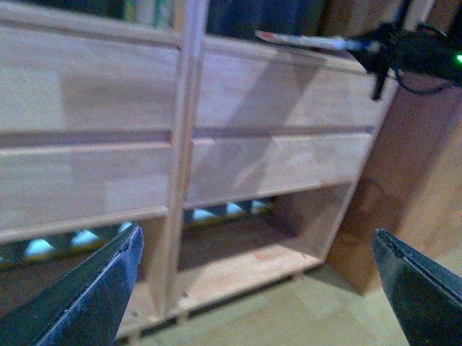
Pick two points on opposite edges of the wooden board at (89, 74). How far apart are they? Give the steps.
True span ≈ 12.9 cm
Edges: (89, 38), (89, 131)
Span in pixels = 131 − 38 = 93 px
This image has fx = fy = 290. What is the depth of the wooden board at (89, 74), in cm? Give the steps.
Distance = focal length × true span / span in pixels = 290 × 12.9 / 93 = 40.2 cm
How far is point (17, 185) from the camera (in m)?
0.417
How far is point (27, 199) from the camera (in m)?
0.434
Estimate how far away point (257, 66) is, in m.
0.523
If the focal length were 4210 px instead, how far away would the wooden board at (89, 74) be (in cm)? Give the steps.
Distance = focal length × true span / span in pixels = 4210 × 12.9 / 93 = 584.0 cm
